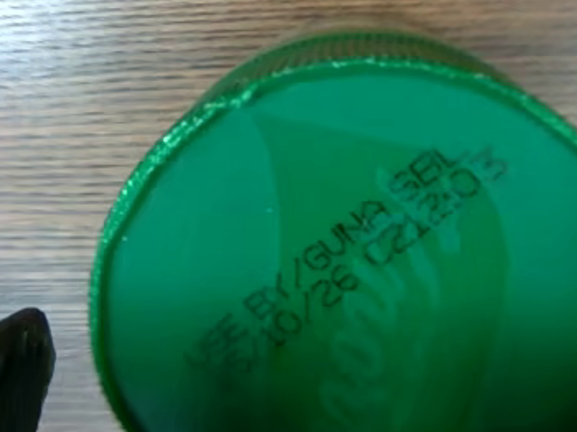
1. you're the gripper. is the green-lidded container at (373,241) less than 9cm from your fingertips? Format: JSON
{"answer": true}
